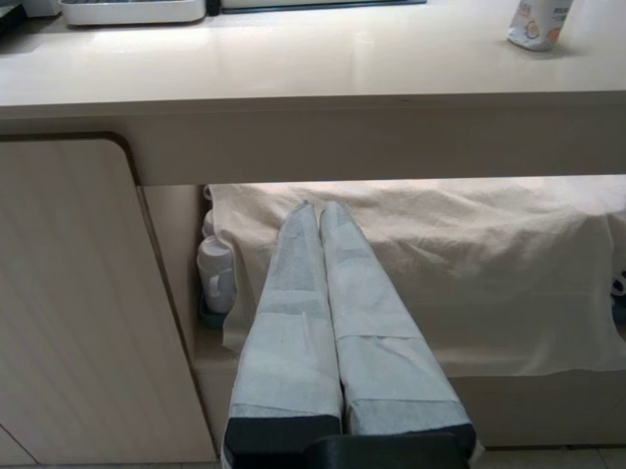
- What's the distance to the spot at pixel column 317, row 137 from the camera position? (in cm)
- The z-distance from the camera to the spot at pixel column 317, row 137 is 46.5 cm.
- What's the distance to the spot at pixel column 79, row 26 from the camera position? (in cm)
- The z-distance from the camera to the spot at pixel column 79, row 26 is 58.9 cm.
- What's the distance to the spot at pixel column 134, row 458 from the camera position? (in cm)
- The z-distance from the camera to the spot at pixel column 134, row 458 is 95.7 cm.
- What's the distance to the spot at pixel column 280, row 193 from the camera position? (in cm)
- The z-distance from the camera to the spot at pixel column 280, row 193 is 76.4 cm.
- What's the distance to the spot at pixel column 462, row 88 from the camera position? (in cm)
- The z-distance from the camera to the spot at pixel column 462, row 88 is 44.8 cm.
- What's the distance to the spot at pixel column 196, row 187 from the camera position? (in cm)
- The z-distance from the camera to the spot at pixel column 196, row 187 is 79.0 cm.
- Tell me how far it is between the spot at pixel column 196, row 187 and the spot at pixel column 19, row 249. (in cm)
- The spot at pixel column 196, row 187 and the spot at pixel column 19, row 249 sit about 32.0 cm from each other.
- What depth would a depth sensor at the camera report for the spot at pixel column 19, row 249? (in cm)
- In this image, the depth of the spot at pixel column 19, row 249 is roughly 52.9 cm.
